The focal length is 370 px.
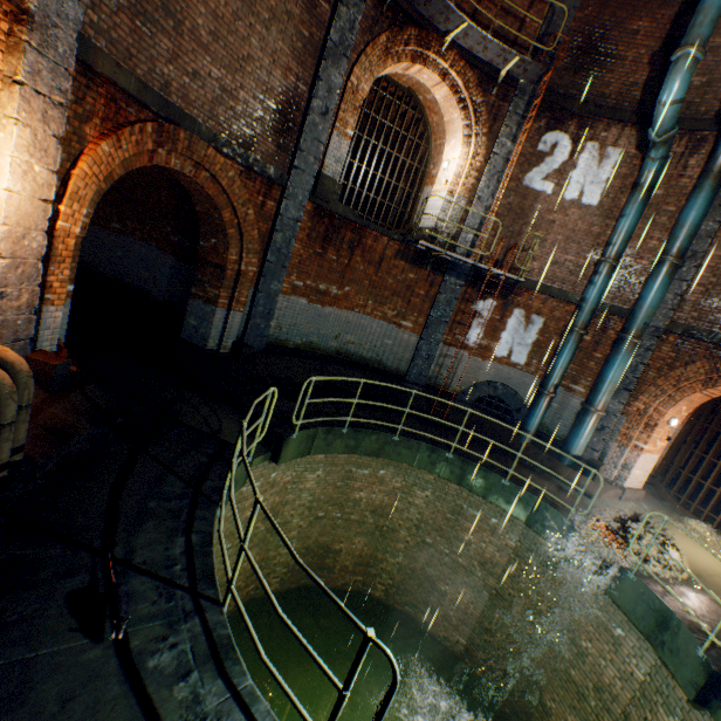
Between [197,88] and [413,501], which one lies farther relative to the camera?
[413,501]

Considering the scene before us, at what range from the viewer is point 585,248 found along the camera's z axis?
1091 cm

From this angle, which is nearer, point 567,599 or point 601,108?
point 567,599

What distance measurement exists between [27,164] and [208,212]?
13.5ft

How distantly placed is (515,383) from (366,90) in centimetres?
929

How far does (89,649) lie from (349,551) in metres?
8.21

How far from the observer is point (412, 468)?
9.87 metres

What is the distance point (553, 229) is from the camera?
11.2 metres

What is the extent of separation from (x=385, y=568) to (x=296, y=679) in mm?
4693

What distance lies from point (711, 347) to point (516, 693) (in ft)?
31.1

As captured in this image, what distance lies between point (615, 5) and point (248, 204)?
11.0 meters

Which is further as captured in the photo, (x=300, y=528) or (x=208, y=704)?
(x=300, y=528)

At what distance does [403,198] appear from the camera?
1370cm

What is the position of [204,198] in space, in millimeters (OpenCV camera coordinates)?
(-3343, -3474, 8099)

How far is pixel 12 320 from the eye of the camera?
4.96m

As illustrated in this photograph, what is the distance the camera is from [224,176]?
776cm

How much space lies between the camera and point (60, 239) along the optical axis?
5.37m

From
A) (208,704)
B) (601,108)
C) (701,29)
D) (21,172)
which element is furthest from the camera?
(601,108)

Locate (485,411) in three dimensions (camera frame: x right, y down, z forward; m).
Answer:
(4.11, 1.68, 12.25)

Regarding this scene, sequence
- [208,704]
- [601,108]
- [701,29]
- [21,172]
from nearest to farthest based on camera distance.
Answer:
[208,704] → [21,172] → [701,29] → [601,108]

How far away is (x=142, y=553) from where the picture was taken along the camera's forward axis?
12.5 feet

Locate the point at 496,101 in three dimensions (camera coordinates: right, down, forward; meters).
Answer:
(3.91, -7.42, 10.72)

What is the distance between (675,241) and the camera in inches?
369
